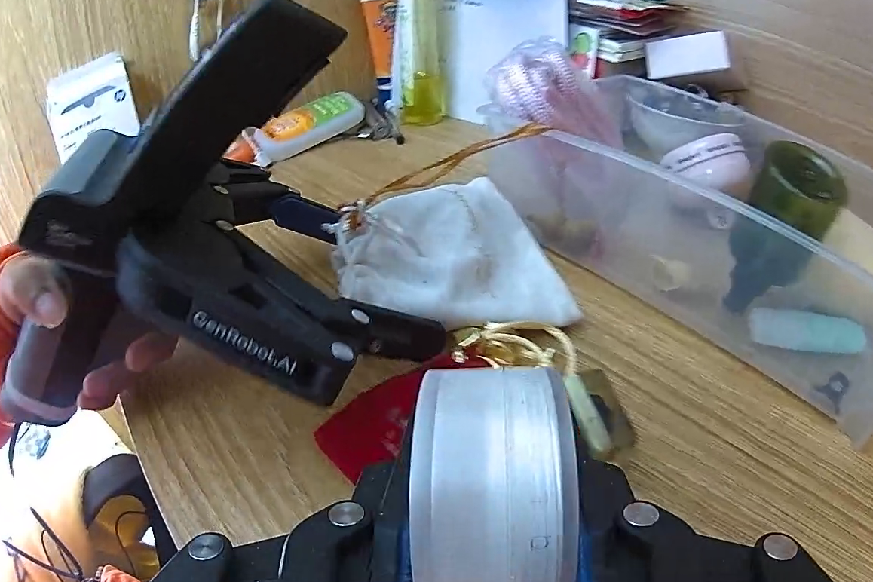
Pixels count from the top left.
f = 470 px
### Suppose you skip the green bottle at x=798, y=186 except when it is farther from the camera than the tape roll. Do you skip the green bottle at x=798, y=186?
no

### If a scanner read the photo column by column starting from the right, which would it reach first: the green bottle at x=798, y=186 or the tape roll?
the green bottle

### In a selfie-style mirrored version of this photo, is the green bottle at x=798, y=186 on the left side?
yes

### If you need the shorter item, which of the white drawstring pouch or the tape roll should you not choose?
the white drawstring pouch

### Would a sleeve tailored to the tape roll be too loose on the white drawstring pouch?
no

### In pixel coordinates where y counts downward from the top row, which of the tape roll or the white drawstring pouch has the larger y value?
the tape roll

